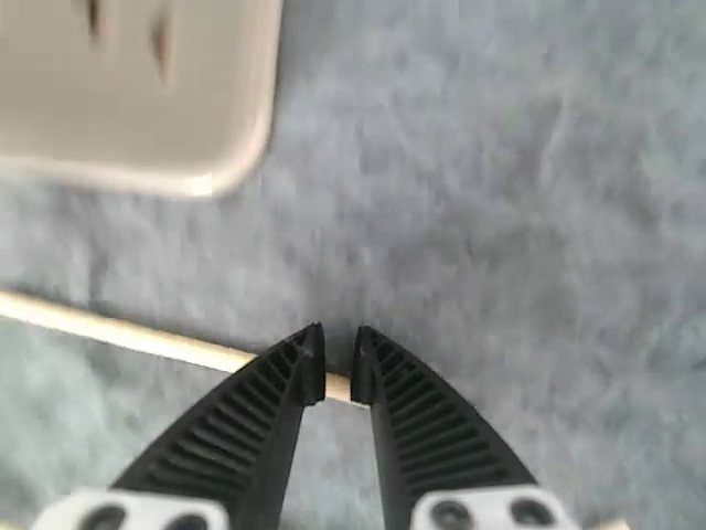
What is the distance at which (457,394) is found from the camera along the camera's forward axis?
0.328 ft

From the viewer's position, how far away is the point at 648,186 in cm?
11.0

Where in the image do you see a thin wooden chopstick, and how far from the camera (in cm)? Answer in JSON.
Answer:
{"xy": [121, 331], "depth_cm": 12.8}

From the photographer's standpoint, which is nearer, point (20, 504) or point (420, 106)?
point (420, 106)

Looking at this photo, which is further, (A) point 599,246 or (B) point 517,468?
(A) point 599,246

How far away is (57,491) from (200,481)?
0.086m

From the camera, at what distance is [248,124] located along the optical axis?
0.386ft

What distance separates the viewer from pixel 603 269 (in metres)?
0.114

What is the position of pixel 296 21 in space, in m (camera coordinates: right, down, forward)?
(-0.012, -0.054, 0.114)

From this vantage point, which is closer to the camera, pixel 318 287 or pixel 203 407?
pixel 203 407

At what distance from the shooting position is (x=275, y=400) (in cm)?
10.1

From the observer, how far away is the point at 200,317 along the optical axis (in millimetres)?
127

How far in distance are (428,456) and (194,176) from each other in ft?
0.265

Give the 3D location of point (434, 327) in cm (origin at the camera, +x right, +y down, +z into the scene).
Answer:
(2.1, 1.6, 12.0)

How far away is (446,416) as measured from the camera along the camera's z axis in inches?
3.78

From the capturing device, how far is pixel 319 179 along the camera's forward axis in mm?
118

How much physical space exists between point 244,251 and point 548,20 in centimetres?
8.5

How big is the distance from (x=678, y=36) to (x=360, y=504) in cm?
13.0
